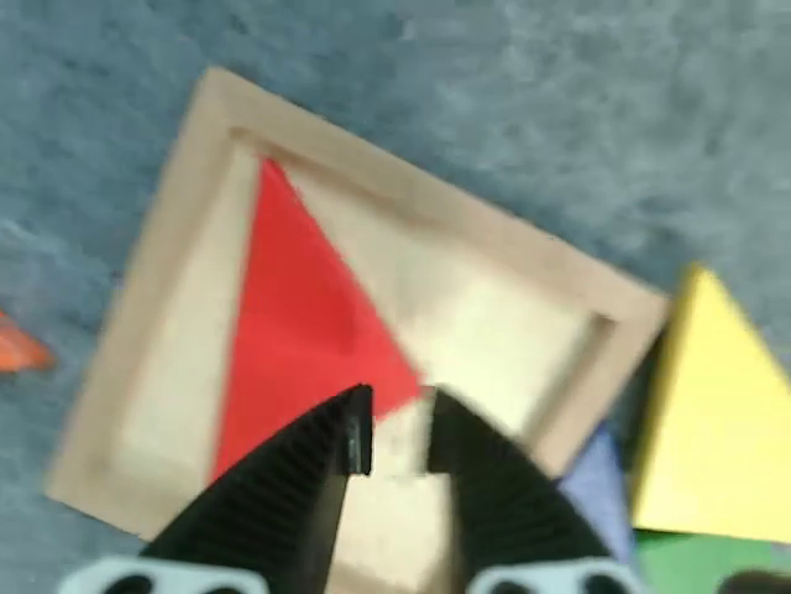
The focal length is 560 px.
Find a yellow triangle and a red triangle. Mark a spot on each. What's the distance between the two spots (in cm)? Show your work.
Yellow triangle: pixel (711, 410), depth: about 13.1 cm
Red triangle: pixel (310, 335), depth: about 13.9 cm
Offset across the image: about 9.7 cm
Depth offset = 13.9 - 13.1 = 0.8 cm
Total distance = sqrt(offset across the image^2 + depth offset^2) = sqrt(9.7^2 + 0.8^2) = 9.7 cm
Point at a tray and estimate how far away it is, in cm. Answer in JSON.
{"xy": [420, 204], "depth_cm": 12.8}
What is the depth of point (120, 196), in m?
0.14
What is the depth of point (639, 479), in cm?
14.2
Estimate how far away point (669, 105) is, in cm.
13.1
